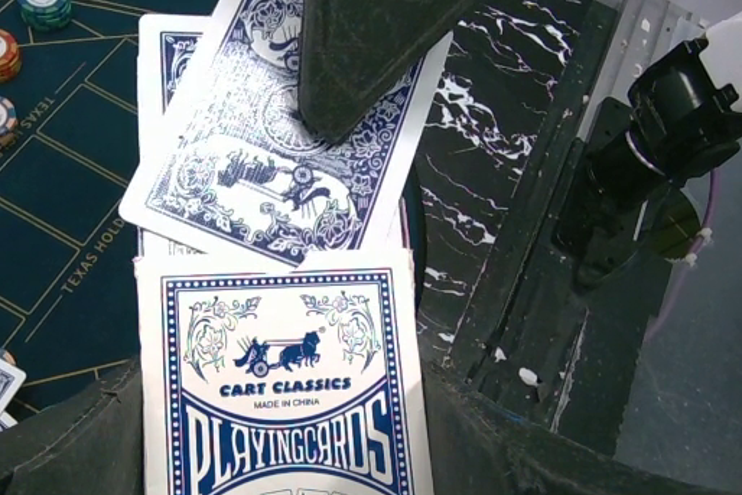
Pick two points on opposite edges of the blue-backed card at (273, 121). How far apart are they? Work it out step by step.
True size ≈ 6.1 cm
Opposite edges: (182, 79), (403, 182)
Size in the image = √((403 − 182)² + (182 − 79)²) = 244 px
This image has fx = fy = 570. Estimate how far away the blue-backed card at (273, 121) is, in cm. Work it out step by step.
Depth = focal length × true size / size in the image = 570 × 6.1 / 244 = 14.2 cm
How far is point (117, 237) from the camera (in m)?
0.427
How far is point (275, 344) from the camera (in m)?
0.129
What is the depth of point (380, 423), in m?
0.128
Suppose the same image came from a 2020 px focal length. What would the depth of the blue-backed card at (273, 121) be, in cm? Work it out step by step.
Depth = focal length × true size / size in the image = 2020 × 6.1 / 244 = 50.5 cm
